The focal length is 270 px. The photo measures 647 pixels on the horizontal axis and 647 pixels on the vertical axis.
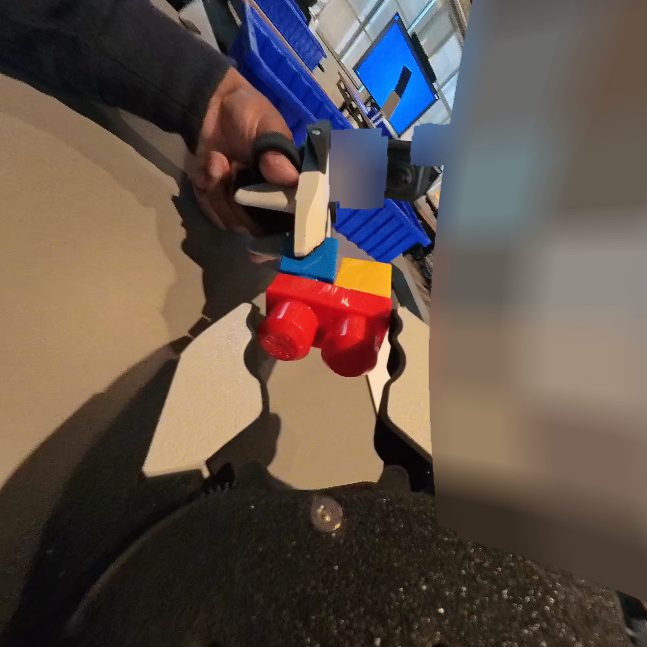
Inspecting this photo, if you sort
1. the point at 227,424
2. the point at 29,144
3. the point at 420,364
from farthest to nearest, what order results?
the point at 29,144 → the point at 420,364 → the point at 227,424

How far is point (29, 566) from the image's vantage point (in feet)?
0.309

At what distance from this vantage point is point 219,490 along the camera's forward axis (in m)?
0.066

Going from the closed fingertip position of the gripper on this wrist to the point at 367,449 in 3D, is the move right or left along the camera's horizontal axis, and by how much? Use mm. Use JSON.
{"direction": "right", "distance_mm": 41}

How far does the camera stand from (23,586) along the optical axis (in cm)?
9.1

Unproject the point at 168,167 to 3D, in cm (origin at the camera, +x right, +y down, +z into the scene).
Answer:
(-14.3, -14.4, 25.0)

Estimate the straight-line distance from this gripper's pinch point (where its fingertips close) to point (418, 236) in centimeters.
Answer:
45.2

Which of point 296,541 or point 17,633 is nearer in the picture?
point 296,541

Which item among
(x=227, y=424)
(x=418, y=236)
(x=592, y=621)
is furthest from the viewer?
(x=418, y=236)

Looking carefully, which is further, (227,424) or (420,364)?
(420,364)

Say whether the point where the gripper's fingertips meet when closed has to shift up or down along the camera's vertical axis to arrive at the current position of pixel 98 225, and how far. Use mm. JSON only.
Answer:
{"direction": "up", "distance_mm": 55}

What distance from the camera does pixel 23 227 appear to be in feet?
0.472

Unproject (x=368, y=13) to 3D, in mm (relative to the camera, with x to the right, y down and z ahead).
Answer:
(783, -5390, 4722)

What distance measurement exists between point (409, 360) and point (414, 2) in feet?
24.818

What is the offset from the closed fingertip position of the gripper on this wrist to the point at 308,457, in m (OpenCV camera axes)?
(-0.012, 0.108, 0.058)

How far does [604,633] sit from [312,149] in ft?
0.712

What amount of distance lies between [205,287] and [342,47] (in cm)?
688.8

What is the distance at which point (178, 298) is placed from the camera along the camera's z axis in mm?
190

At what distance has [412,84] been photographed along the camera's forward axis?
15.833 feet

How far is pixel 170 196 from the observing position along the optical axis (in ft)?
0.767

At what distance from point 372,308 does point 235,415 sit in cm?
8.2

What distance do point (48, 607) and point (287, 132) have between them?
246 mm

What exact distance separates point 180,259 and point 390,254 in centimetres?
44.8

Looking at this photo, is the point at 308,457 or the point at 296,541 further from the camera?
the point at 308,457

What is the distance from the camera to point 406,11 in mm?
4859

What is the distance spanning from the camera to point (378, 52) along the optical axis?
4.485 m

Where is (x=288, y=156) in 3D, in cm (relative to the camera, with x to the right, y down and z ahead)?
(-2.2, -10.6, 17.2)
